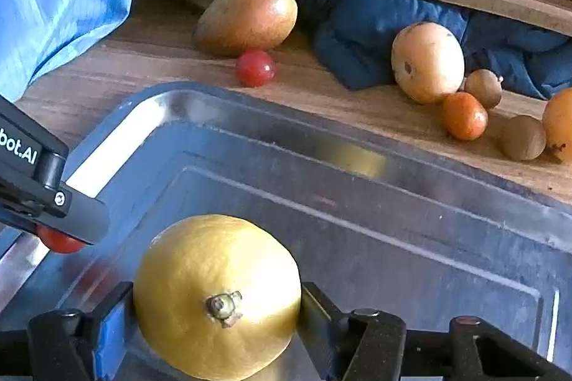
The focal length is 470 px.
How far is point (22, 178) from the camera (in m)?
0.106
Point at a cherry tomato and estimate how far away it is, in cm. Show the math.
Location: (254, 67)
Edge pixels: (236, 72), (275, 63)
Size in pixels = sqrt((275 - 236)^2 + (72 - 63)^2) = 40 px
Actual size ≈ 2.5 cm
Depth = focal length * actual size / size in pixels = 470 * 2.5 / 40 = 29.4 cm
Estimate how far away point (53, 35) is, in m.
0.287
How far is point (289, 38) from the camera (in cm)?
33.6
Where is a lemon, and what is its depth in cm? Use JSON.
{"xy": [216, 291], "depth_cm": 11.8}
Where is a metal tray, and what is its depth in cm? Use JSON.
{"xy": [421, 235], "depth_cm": 21.1}
